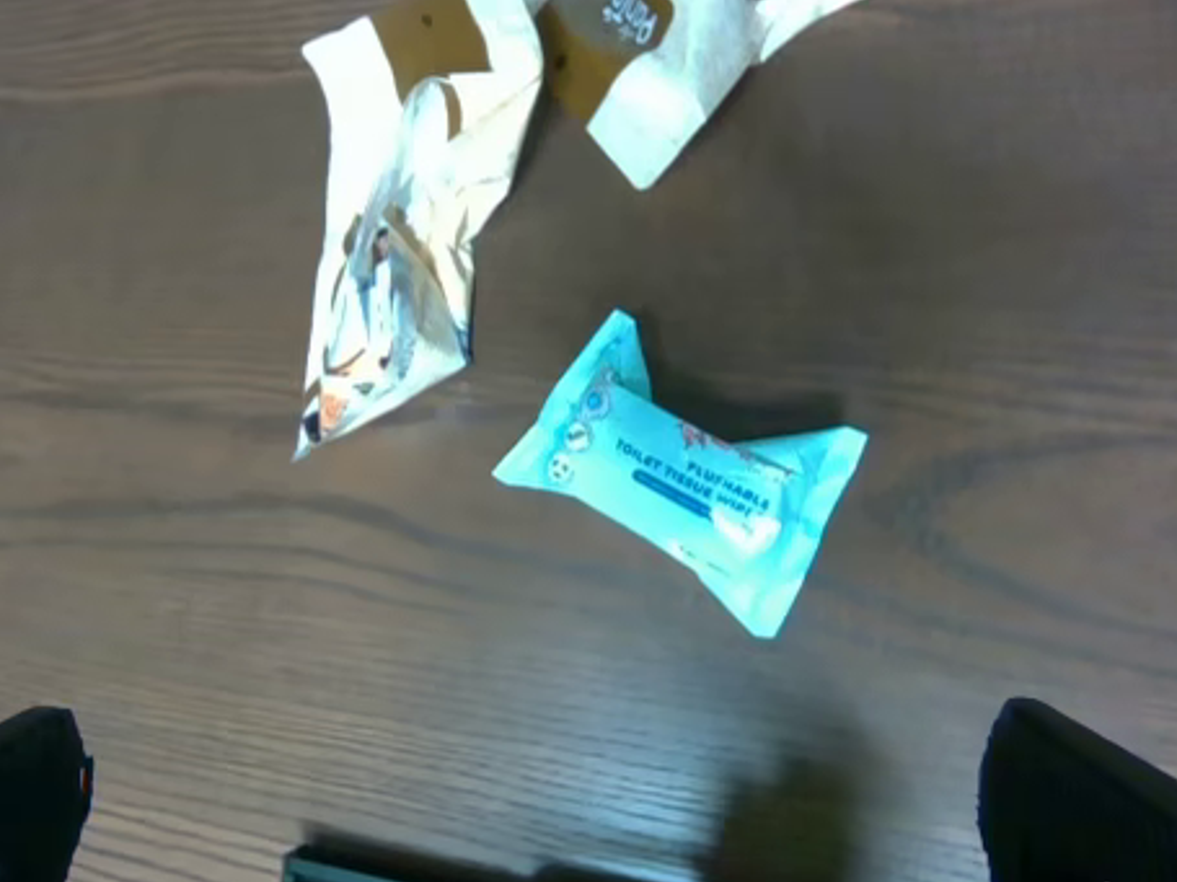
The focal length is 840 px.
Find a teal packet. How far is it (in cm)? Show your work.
Position in the image: (730, 503)
Opposite edges: (559, 383), (818, 539)
Size in pixels = sqrt((818 - 559)**2 + (539 - 383)**2) = 302 px
Physical size ~ 11.6 cm
Distance = focal length * physical size / size in pixels = 840 * 11.6 / 302 = 32.3 cm
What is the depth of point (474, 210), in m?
0.397
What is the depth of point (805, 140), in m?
0.366
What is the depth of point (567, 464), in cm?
33.5
